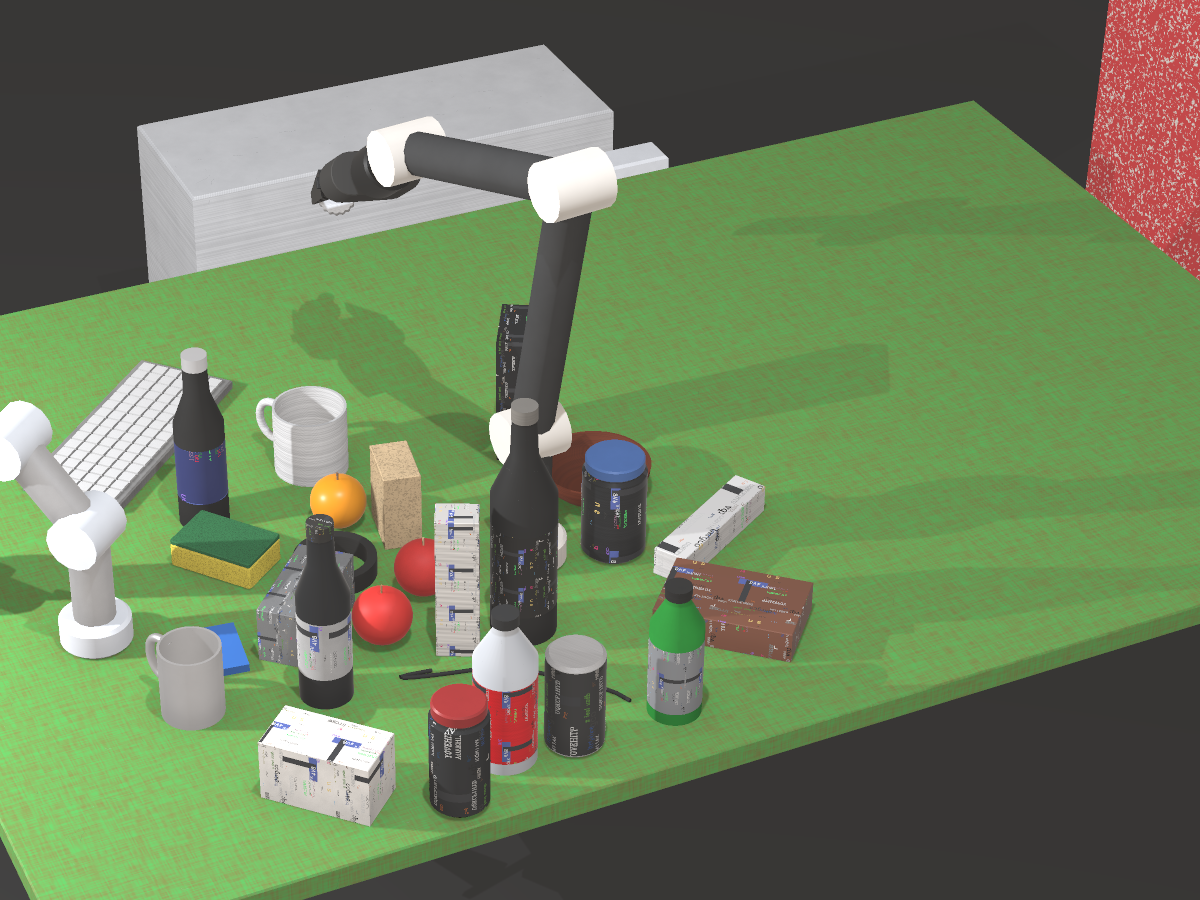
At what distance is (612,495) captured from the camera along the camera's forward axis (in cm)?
344.9

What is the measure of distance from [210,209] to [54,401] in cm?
91.1

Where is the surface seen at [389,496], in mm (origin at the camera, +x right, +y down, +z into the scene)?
(-245, 54, 3485)

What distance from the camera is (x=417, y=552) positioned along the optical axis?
3.419 metres

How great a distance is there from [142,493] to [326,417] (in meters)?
0.244

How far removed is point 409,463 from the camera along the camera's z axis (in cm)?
350.1

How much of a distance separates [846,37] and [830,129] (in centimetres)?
43.5

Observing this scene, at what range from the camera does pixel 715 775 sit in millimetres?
4480

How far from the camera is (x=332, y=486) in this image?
11.574ft

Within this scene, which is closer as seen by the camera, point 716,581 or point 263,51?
point 716,581

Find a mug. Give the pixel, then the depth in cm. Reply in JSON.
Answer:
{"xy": [307, 433], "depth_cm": 358.8}

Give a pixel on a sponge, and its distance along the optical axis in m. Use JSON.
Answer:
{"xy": [225, 549], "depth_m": 3.460}

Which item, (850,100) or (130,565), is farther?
(850,100)

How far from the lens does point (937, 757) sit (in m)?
4.524

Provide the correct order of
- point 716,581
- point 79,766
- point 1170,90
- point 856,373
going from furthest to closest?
point 1170,90
point 856,373
point 716,581
point 79,766

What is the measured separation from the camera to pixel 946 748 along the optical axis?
178.81 inches

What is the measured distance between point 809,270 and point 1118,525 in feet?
2.233

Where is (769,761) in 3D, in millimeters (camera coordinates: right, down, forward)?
(256, 470, 4509)

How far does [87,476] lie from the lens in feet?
11.849
